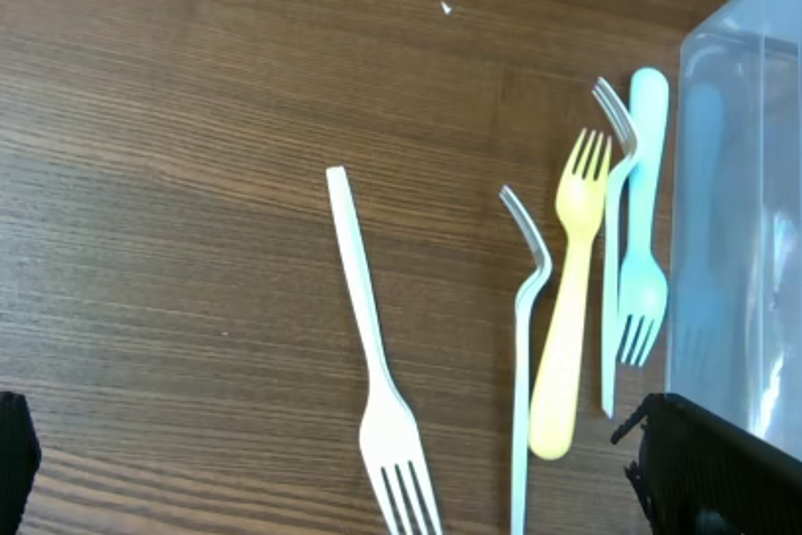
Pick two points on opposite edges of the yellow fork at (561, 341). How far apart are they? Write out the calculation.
Physical span: about 16.5 cm
Edge pixels: (546, 457), (589, 131)
Span in the image = sqrt((589 - 546)^2 + (457 - 131)^2) = 329 px
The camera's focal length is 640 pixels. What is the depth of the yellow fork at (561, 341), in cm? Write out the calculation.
Depth = focal length * physical span / span in the image = 640 * 16.5 / 329 = 32.1 cm
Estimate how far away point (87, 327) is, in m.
0.277
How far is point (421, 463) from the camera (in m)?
0.279
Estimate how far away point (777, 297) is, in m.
0.252
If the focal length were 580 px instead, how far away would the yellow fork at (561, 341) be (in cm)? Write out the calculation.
Depth = focal length * physical span / span in the image = 580 * 16.5 / 329 = 29.1 cm
